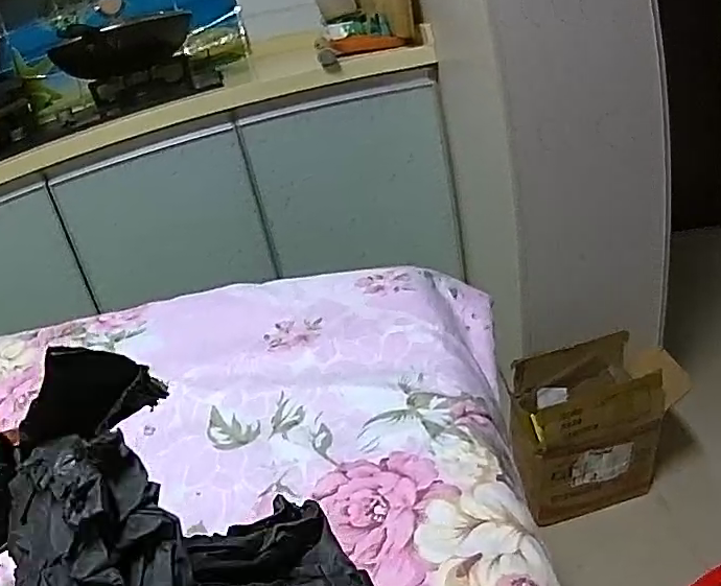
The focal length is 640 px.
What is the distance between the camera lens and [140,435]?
370 mm

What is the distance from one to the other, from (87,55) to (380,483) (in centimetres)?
114.2

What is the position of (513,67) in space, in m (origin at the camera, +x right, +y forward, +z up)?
(0.238, 0.908, 0.341)

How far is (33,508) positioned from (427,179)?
1.20 metres

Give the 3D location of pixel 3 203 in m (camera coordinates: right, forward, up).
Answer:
(-0.641, 1.056, 0.194)

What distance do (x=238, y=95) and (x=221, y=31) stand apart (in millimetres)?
556

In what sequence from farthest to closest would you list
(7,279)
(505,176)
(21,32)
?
(21,32) > (7,279) > (505,176)

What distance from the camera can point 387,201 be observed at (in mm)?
1242

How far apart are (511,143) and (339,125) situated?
34.1cm

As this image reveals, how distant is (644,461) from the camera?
1074 mm

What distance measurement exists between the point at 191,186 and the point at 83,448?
1.10 meters

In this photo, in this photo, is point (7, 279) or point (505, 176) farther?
point (7, 279)

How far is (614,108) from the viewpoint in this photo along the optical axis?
962 mm

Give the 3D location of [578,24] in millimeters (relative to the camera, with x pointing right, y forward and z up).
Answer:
(349, 895, 422)

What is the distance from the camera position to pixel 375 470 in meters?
0.31

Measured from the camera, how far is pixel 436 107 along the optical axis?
118.1 centimetres

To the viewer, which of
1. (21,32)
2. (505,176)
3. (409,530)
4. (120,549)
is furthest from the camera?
(21,32)

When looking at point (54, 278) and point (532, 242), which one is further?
point (54, 278)

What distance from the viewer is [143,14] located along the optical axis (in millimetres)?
1470

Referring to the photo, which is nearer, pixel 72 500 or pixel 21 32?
pixel 72 500

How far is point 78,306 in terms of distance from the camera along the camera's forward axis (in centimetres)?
117.3

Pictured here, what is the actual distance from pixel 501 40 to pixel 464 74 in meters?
0.15

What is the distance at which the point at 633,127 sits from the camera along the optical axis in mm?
982
